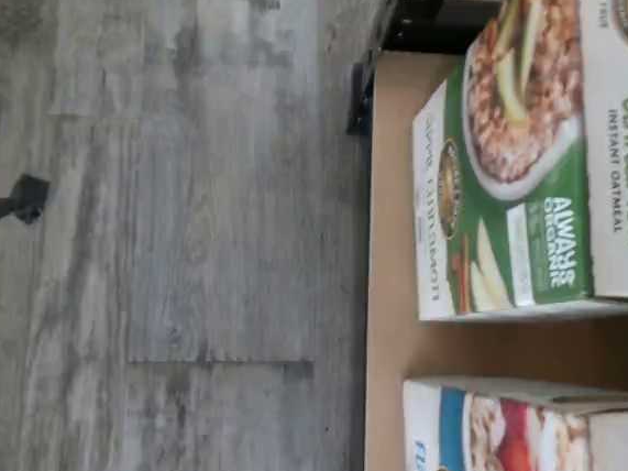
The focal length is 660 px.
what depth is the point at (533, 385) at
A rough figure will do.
Depth: 0.29 meters.
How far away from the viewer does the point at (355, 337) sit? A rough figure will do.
That's 0.48 meters.
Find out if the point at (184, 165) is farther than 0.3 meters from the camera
yes
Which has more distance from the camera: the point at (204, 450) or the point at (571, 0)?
The point at (204, 450) is farther.
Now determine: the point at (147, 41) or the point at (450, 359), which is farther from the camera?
Looks like the point at (147, 41).
